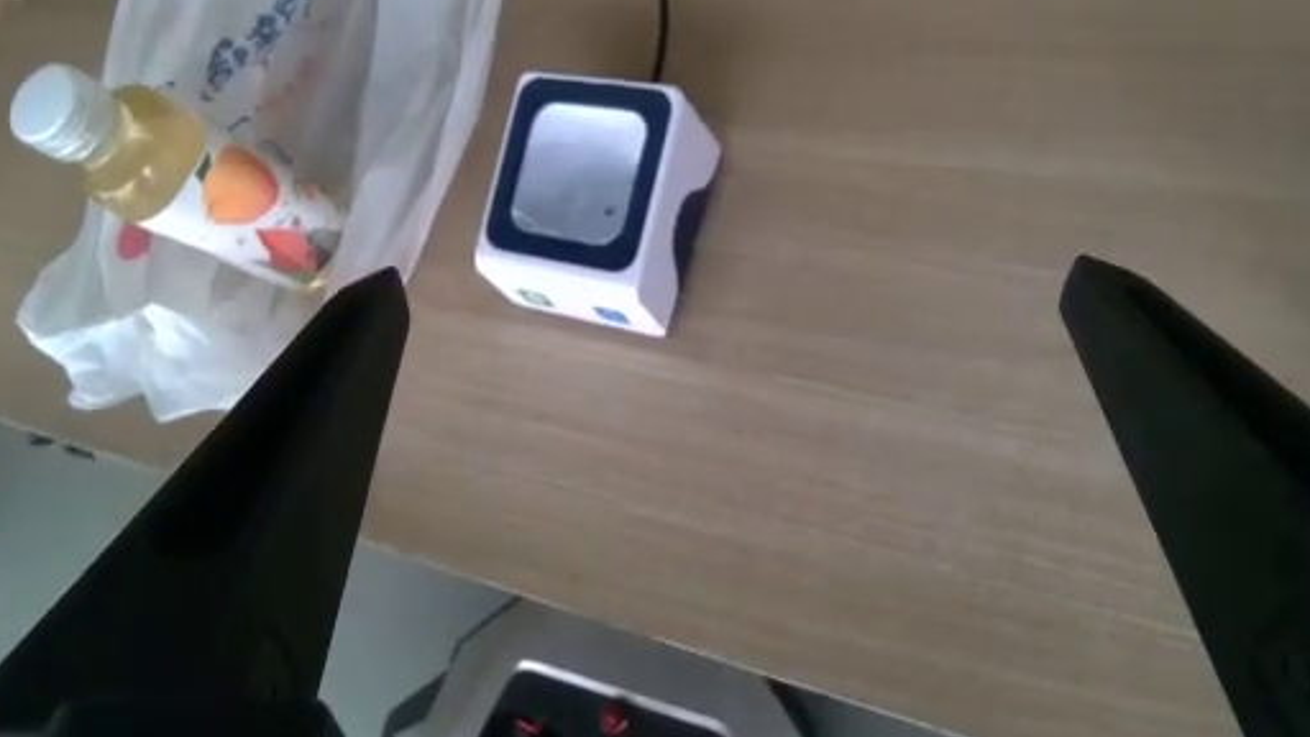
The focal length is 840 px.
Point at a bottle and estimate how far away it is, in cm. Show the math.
Location: (200, 188)
Edges: (146, 225), (205, 123)
Size in the image = √((205 − 146)² + (225 − 123)²) = 118 px
Real size ≈ 5.8 cm
Depth = focal length × real size / size in the image = 840 × 5.8 / 118 = 41.3 cm
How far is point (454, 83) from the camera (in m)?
0.455
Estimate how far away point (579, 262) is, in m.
0.394
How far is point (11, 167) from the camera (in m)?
0.628
